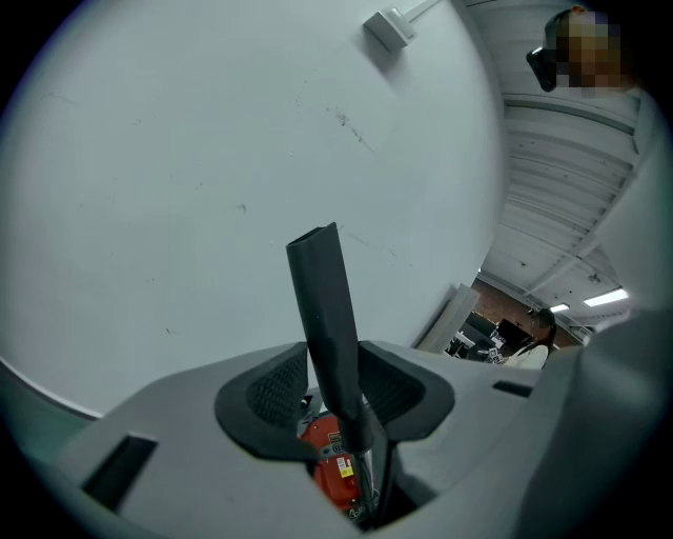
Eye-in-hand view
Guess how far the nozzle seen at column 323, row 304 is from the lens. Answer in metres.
0.100
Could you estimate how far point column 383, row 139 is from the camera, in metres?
0.240
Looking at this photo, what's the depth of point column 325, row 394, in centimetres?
10.3
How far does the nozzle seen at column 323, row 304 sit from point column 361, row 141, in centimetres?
27.0
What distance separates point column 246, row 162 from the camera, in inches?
6.2
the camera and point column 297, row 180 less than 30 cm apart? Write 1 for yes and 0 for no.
1
